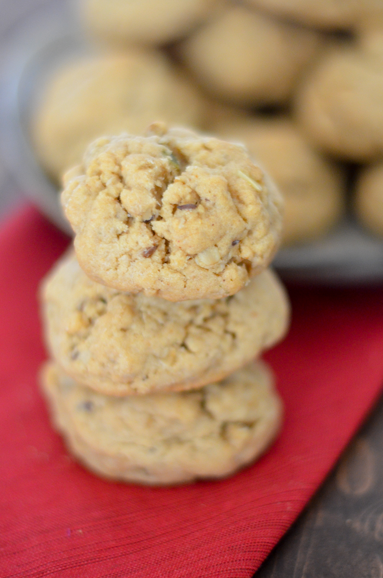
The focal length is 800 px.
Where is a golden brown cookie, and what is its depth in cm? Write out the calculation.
Pixel: (156, 331)
Edge pixels: (45, 331), (284, 331)
Apparent size = 284 - 45 = 239 px
Physical size ~ 6.4 cm
Depth = focal length * physical size / apparent size = 800 * 6.4 / 239 = 21.4 cm
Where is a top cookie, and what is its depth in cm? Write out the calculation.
Pixel: (172, 215)
Edge pixels: (61, 197), (280, 230)
Apparent size = sqrt((280 - 61)**2 + (230 - 197)**2) = 221 px
Physical size ~ 5.3 cm
Depth = focal length * physical size / apparent size = 800 * 5.3 / 221 = 19.2 cm
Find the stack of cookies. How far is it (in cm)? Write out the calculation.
Pixel: (166, 308)
Edge pixels: (157, 481), (172, 129)
Apparent size = sqrt((172 - 157)**2 + (481 - 129)**2) = 352 px
Physical size ~ 9.3 cm
Depth = focal length * physical size / apparent size = 800 * 9.3 / 352 = 21.1 cm
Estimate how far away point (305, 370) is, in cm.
27.5
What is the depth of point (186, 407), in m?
0.23
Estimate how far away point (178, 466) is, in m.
0.23
